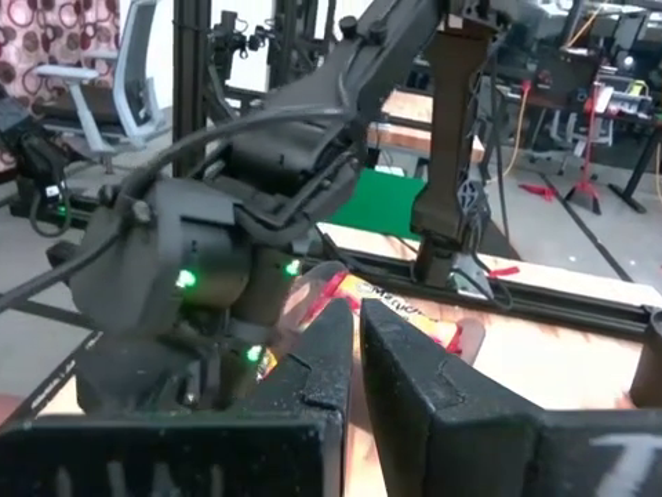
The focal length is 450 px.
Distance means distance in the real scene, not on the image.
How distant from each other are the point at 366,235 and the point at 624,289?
0.410 metres

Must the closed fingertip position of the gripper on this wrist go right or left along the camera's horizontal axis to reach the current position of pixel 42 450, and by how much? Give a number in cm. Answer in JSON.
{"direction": "left", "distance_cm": 3.1}

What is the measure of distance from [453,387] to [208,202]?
16.5 cm

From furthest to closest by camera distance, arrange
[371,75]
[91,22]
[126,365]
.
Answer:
[91,22], [371,75], [126,365]

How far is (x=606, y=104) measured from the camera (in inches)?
131.39

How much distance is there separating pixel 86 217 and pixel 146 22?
178.5 cm

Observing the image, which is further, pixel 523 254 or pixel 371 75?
pixel 523 254

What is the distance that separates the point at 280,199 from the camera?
235 mm

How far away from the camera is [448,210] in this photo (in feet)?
1.830

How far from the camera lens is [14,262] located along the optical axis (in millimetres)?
1855

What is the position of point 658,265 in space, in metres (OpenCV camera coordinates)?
(1.967, 0.104, 2.742)

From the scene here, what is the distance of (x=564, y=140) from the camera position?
4.099 metres

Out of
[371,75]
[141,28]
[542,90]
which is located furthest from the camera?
[542,90]

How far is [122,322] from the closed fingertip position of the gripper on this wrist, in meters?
0.131

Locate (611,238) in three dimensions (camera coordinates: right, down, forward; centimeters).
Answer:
(185.7, -6.9, 302.1)

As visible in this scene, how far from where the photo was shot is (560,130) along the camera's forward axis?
4086 millimetres

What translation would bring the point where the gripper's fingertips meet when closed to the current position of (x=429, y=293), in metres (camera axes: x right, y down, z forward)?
(0.124, 0.042, 0.505)

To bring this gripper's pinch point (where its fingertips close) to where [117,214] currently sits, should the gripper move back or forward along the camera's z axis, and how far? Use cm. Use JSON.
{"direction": "forward", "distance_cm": 8.0}

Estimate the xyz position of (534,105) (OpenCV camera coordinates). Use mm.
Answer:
(1614, -1133, 3616)

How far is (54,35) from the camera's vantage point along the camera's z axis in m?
2.299

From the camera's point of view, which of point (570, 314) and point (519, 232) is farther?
point (519, 232)

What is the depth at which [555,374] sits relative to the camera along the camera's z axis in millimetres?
519

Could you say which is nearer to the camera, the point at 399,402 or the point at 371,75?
the point at 399,402

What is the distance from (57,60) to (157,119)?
0.663 m

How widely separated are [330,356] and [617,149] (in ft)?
15.650

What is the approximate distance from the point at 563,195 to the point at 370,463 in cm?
374.3

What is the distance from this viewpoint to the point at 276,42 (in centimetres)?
206.0
